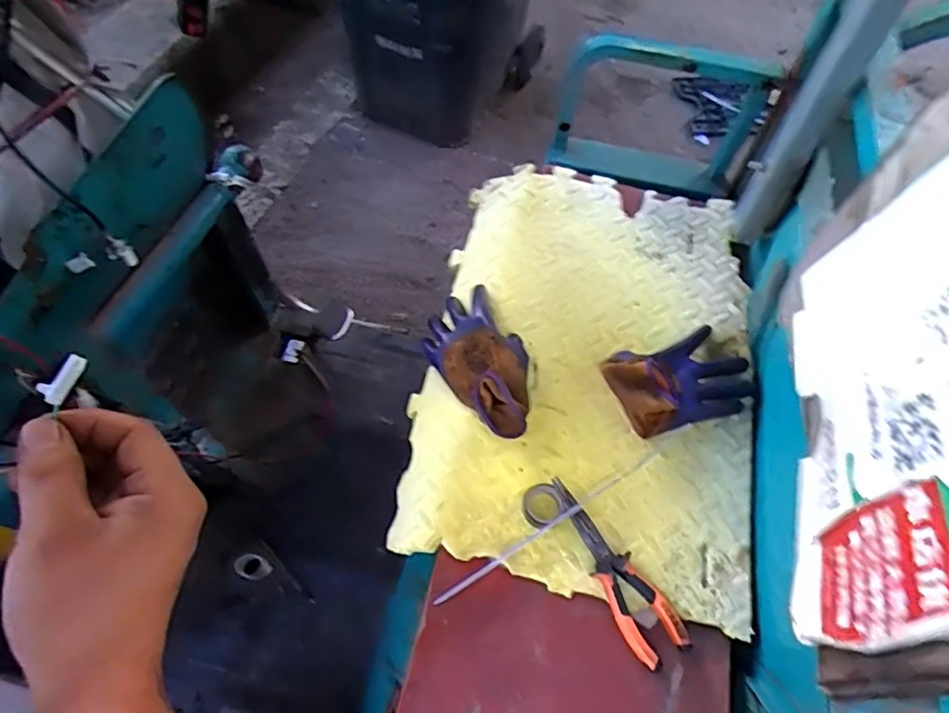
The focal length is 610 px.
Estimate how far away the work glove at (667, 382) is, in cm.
70.8
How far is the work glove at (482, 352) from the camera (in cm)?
72.6
